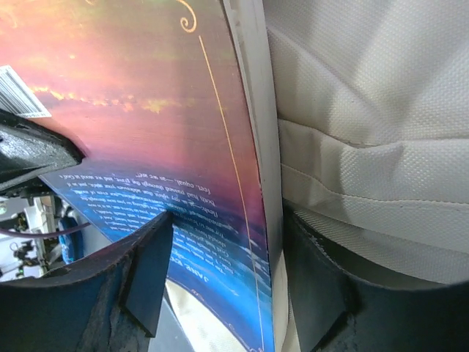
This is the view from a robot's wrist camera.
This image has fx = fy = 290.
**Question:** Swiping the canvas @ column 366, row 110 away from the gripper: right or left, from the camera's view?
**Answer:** right

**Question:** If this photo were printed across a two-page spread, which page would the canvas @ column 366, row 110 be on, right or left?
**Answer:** right

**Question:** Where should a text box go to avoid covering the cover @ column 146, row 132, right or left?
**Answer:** right

